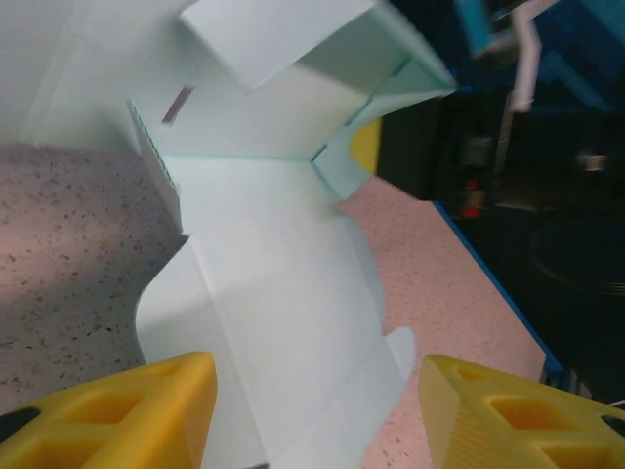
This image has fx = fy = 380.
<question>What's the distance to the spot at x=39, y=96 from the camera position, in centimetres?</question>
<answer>10.5 centimetres</answer>
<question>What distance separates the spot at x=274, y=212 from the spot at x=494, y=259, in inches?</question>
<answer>19.0 inches</answer>
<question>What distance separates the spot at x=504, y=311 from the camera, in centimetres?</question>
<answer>51.7 centimetres</answer>
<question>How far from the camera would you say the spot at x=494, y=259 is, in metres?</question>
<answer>0.587 metres</answer>
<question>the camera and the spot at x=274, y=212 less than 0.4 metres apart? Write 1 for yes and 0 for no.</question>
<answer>1</answer>
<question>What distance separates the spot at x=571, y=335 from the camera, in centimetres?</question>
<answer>54.2 centimetres</answer>
